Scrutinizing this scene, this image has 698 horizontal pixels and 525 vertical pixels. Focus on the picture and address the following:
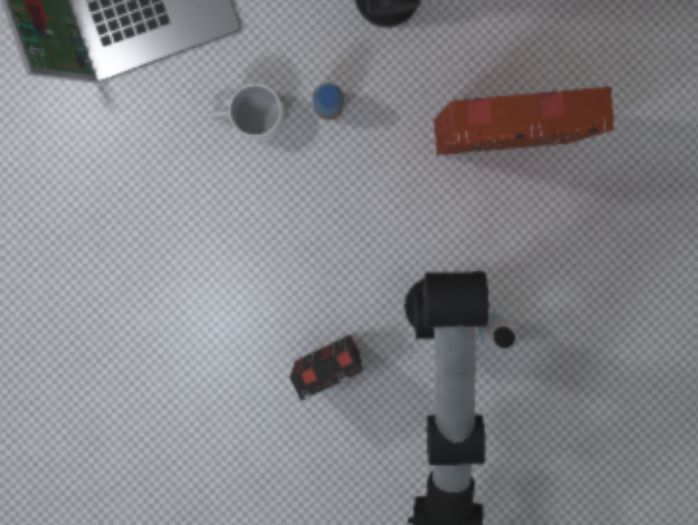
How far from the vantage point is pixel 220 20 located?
5.422 ft

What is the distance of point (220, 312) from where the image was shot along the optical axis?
5.530 feet

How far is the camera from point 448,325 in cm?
132.6

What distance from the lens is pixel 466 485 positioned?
4.930 feet

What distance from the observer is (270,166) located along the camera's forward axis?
167.6cm

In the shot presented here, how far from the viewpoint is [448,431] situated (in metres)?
1.444

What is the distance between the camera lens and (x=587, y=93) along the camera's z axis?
4.560 ft

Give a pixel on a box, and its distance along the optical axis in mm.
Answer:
[325,368], 1515 mm

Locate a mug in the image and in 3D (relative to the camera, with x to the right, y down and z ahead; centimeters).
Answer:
(254,112), at (-14.6, -23.2, 166.7)
